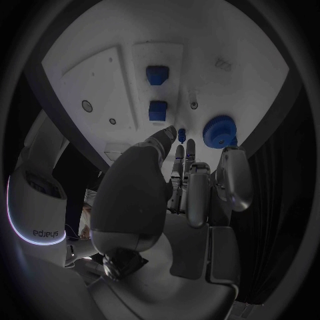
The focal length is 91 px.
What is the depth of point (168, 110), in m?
0.120
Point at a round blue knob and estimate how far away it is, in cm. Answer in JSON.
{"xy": [220, 131], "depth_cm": 12.5}
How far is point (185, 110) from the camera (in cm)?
12.5
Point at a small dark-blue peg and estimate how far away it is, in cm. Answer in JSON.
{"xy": [181, 135], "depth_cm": 15.0}
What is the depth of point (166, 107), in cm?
11.6
